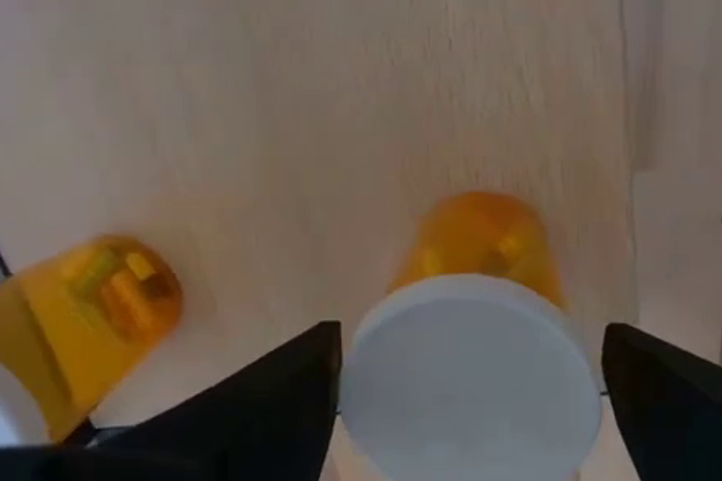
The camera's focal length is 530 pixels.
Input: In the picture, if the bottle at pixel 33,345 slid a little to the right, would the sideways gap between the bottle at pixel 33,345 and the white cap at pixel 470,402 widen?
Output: No.
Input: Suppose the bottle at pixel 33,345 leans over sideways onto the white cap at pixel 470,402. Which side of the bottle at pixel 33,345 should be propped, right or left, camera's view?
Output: Right.
